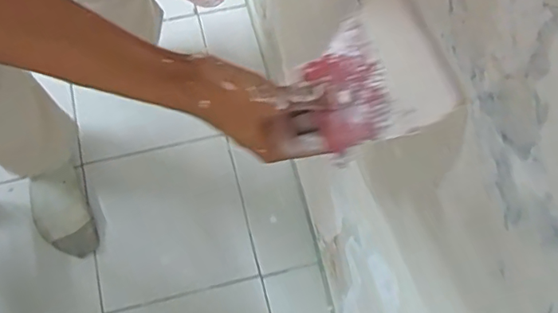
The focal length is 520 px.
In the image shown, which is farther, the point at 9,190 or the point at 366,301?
the point at 9,190

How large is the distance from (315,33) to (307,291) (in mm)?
528

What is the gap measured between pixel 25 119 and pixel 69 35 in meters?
0.513

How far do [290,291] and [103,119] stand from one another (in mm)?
505

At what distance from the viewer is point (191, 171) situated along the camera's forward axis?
3.404 feet

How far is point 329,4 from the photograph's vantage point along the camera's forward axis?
0.596 metres

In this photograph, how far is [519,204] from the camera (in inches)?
12.51

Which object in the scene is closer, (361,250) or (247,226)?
(361,250)

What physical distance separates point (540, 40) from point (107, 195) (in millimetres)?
892

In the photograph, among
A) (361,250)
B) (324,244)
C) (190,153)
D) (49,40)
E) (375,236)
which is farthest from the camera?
(190,153)

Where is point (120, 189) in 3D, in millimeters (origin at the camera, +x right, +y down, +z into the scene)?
(-315, 65, 1016)

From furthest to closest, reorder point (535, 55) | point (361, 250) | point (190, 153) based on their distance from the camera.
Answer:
point (190, 153) → point (361, 250) → point (535, 55)

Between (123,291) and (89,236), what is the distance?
0.408ft

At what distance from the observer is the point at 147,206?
1013 mm

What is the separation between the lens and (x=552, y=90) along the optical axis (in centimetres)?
27.0

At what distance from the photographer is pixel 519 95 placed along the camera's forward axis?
0.296 m

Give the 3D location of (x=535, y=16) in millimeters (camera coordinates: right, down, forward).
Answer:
(131, -72, 268)

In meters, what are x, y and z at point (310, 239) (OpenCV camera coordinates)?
(0.062, 0.164, 1.027)

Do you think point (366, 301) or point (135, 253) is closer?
point (366, 301)

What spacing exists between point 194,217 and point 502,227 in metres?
0.749

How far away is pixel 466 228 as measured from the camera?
0.398m

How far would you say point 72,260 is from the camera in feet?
3.208

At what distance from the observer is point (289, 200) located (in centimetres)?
104.2
